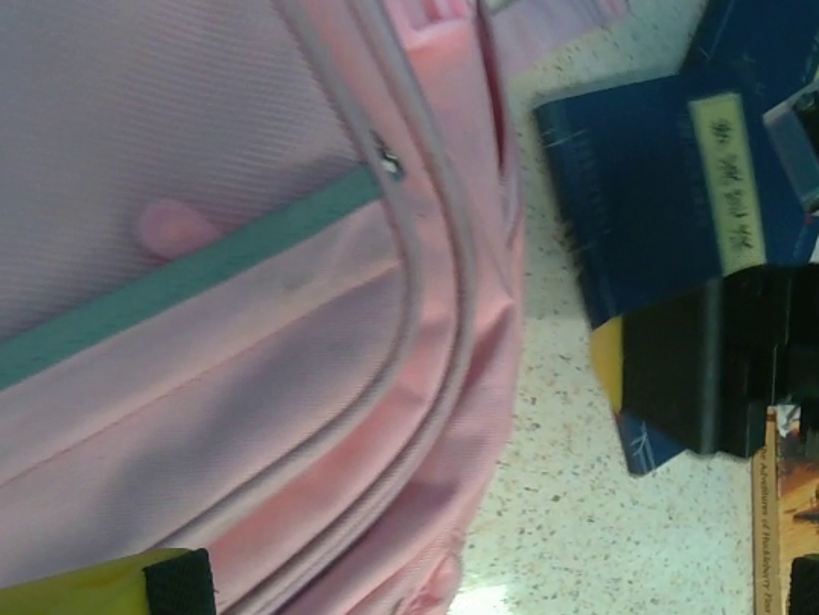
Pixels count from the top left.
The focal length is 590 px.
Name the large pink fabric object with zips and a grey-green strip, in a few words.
a pink backpack
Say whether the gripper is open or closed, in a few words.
open
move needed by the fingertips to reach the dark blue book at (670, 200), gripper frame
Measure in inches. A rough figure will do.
Looks like 3in right, 0in up and 9in forward.
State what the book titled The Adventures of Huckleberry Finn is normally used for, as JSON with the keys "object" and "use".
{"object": "book", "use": "reading"}
